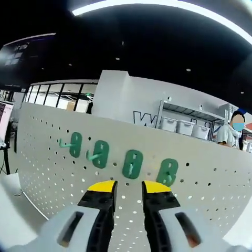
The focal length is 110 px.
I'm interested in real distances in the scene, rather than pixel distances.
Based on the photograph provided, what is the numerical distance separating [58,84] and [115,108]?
334.4cm

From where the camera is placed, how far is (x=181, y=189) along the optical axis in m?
0.130

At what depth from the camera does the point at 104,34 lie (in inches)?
63.05

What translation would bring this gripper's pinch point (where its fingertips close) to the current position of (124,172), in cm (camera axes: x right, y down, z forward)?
(-1.4, 1.0, 2.7)

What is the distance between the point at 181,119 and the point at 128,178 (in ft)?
8.747

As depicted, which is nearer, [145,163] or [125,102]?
[145,163]

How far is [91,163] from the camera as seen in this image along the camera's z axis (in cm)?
16.7

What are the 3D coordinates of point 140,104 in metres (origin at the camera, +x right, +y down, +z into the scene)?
(0.358, -0.529, 2.710)

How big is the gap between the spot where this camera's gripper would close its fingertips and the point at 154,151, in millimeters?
41

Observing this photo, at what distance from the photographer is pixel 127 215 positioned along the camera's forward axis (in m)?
0.145

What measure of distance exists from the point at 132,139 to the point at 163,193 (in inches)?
3.49

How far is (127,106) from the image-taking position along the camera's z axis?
277.7 cm

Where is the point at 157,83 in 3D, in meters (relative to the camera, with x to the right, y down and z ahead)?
(0.805, -1.098, 2.650)

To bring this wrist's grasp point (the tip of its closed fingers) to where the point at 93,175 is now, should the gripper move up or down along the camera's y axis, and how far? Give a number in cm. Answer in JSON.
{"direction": "down", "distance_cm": 2.3}

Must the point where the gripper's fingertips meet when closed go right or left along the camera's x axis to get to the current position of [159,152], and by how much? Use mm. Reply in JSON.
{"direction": "right", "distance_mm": 34}

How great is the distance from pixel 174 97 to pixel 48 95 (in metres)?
5.034

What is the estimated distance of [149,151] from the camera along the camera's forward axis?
0.483ft

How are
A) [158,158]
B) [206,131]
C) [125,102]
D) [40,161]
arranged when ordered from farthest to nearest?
[125,102]
[206,131]
[40,161]
[158,158]

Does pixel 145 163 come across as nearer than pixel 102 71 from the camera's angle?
Yes

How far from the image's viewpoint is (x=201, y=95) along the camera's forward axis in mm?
2326

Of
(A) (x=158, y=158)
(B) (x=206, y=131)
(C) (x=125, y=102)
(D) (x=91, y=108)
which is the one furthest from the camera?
(C) (x=125, y=102)

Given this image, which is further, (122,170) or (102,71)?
(102,71)

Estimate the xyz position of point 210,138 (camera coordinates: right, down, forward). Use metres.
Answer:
(2.115, 0.307, 2.168)

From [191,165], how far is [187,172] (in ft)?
0.039

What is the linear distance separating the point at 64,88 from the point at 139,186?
484.9 centimetres

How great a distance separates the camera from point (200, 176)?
12.5 cm

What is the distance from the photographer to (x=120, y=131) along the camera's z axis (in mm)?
159
